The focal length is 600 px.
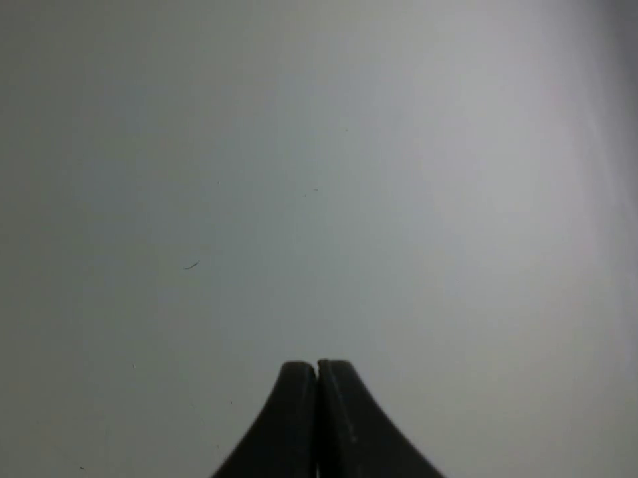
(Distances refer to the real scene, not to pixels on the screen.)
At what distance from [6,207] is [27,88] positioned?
0.179 meters

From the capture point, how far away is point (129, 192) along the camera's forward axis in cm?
86.5

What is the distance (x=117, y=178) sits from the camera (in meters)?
0.867

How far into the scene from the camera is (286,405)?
0.096 m

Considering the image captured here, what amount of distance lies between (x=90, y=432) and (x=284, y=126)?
518 millimetres

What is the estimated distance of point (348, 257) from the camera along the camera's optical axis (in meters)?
0.853

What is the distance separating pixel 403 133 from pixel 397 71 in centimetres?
9.2

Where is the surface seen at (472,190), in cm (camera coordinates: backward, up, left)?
(-86.0, 6.9, -21.6)

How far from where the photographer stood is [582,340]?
2.752 ft

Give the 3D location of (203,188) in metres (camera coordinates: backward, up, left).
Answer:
(-0.864, 0.073, 0.167)

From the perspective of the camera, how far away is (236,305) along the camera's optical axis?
851 millimetres

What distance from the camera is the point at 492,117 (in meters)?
0.871

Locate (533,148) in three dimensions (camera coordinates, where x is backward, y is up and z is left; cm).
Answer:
(-86.5, 12.8, -30.2)

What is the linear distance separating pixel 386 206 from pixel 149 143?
0.354 m

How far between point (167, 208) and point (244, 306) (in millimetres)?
180

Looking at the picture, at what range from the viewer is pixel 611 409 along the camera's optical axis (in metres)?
0.830

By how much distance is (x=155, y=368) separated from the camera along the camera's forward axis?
2.784 feet

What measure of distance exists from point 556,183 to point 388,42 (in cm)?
31.2
